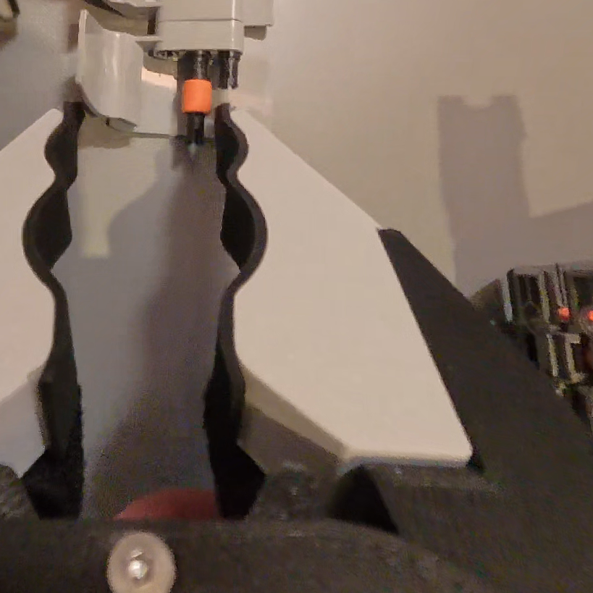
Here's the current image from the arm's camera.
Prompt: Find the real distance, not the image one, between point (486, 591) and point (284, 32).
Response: 139mm

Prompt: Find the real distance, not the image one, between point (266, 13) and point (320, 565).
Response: 136mm

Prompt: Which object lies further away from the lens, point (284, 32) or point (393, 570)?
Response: Point (284, 32)

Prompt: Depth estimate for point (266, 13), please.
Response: 150mm

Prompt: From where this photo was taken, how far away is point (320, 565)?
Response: 58mm

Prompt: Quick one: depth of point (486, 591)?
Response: 60mm

